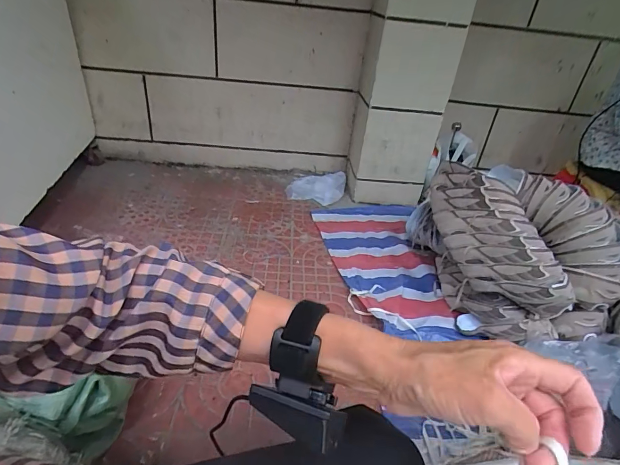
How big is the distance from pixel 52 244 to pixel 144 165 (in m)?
1.574

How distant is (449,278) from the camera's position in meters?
1.177

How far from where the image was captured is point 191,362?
271mm

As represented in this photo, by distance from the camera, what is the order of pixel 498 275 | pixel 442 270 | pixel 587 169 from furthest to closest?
pixel 587 169 → pixel 442 270 → pixel 498 275

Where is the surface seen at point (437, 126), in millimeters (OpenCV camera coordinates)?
(459, -381, 1353)

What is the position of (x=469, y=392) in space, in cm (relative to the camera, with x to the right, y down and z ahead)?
(8.6, 8.6, 20.3)

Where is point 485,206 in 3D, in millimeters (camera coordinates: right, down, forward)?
(459, -67, 986)

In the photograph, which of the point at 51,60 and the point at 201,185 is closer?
the point at 51,60

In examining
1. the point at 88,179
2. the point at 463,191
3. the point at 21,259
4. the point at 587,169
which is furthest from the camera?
the point at 88,179

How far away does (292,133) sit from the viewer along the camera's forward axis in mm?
1593

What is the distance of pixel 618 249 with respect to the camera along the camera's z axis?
0.908 m

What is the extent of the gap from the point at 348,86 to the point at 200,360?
134.1cm

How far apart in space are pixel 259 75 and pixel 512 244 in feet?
3.425

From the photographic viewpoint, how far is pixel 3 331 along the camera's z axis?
21.7cm

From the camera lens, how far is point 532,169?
1.582m

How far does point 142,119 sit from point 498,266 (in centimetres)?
159.4

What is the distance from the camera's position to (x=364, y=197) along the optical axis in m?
1.595

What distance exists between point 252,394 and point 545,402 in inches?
7.66

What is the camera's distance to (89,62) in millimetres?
1511

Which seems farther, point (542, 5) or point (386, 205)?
point (386, 205)

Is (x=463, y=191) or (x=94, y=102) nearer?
(x=463, y=191)

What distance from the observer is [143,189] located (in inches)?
62.37

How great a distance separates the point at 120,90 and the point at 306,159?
847mm
